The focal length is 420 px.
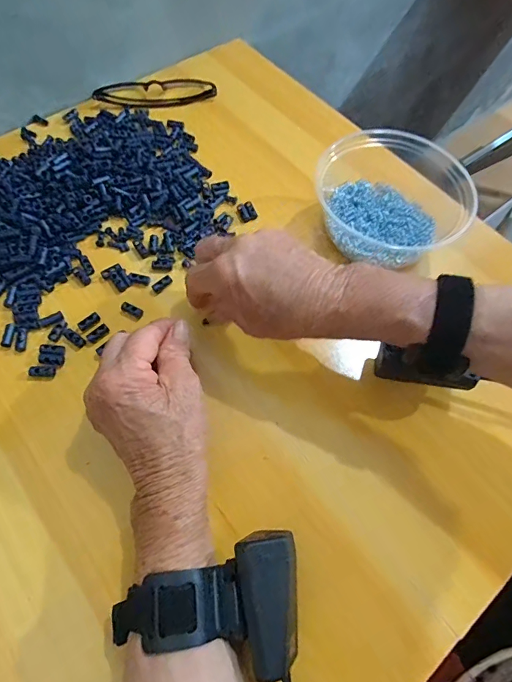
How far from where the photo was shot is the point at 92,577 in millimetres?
268

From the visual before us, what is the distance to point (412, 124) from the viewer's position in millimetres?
1033

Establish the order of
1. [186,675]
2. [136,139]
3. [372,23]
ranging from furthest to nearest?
[372,23] > [136,139] > [186,675]

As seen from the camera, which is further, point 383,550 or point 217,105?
point 217,105

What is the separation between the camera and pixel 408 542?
28.7 cm

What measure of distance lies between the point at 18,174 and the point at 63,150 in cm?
5.1

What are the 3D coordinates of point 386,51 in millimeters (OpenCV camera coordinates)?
(244, -541, 776)

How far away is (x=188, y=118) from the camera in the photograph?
0.47 meters

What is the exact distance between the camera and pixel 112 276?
36.4 cm

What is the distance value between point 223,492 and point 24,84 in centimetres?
45.7

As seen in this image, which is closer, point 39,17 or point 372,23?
point 39,17

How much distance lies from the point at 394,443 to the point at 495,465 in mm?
77

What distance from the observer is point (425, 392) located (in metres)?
0.34

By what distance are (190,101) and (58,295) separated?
281 millimetres

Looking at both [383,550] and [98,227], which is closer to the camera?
[383,550]

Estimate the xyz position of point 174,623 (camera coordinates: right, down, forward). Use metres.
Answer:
(-0.043, 0.148, 0.217)

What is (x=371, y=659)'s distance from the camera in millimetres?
255

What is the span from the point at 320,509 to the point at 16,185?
1.305ft

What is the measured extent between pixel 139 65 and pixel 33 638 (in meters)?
0.57

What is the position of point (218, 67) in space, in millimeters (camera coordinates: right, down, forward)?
(-46, -338, 512)

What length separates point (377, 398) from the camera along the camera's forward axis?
1.084 feet

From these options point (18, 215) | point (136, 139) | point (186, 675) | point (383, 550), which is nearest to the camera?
point (186, 675)

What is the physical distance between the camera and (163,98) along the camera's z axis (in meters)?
0.48
